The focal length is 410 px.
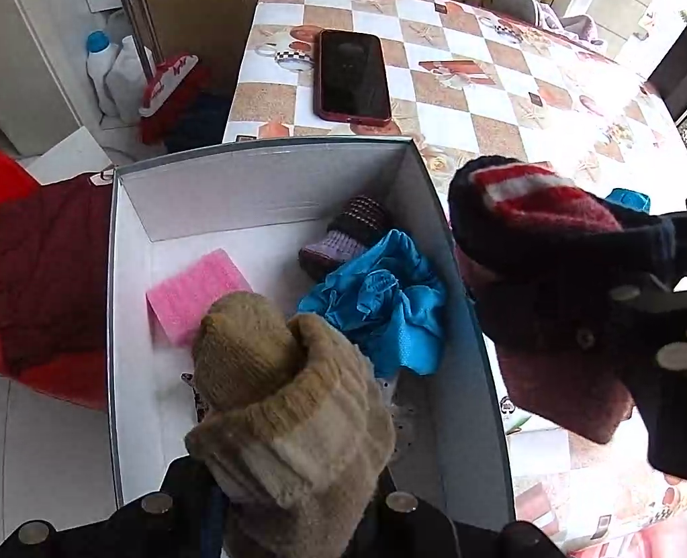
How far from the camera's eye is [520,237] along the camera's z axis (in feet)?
0.302

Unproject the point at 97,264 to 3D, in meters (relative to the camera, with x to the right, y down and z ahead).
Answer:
(-0.359, -0.029, 0.531)

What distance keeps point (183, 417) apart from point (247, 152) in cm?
18.6

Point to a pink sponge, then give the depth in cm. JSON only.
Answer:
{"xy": [190, 293], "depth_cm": 27.8}

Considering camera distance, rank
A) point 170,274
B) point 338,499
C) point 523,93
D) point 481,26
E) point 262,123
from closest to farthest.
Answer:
1. point 338,499
2. point 170,274
3. point 262,123
4. point 523,93
5. point 481,26

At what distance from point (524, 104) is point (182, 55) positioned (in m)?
0.814

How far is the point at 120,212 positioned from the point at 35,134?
1.017 metres

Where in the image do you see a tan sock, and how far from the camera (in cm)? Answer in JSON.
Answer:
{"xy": [287, 434], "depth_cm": 6.6}

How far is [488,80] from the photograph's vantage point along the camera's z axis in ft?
1.539

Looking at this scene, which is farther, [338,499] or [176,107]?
[176,107]

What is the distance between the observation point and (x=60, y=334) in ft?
1.611

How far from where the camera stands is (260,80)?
0.403 metres

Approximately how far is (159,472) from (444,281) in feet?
0.718

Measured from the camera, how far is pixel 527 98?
47.2 centimetres

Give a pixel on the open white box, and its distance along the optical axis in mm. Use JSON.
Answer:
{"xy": [462, 387], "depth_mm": 238}

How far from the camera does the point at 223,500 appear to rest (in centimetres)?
8.1

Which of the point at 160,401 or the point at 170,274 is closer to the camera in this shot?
the point at 160,401

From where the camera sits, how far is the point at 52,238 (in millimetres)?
527

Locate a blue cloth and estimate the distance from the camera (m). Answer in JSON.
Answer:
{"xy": [381, 307], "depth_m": 0.241}

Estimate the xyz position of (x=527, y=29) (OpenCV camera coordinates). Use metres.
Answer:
(0.321, -0.416, 0.548)

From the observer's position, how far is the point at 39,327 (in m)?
0.486
